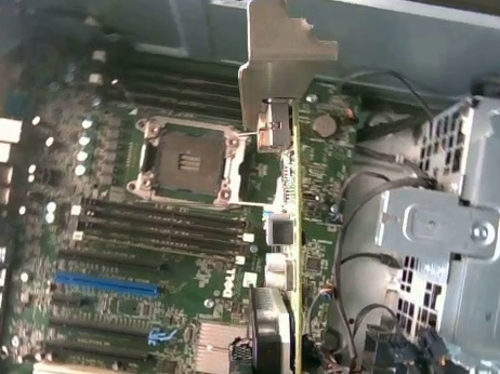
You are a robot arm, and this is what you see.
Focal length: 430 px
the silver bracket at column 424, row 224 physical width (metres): 0.049
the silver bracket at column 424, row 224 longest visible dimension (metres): 0.087
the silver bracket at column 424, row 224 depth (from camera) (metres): 0.304
